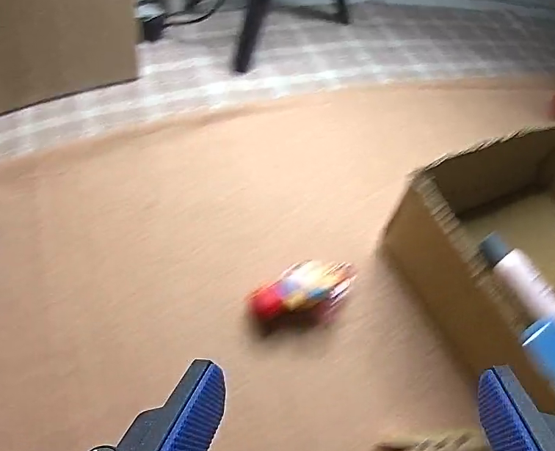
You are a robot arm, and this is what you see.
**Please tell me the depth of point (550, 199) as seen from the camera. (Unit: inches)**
12 in

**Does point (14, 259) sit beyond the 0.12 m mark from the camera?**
yes

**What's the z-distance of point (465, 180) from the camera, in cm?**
25 cm

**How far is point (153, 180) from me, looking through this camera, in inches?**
11 in

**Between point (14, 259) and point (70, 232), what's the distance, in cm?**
4 cm

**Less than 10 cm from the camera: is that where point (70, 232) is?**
no

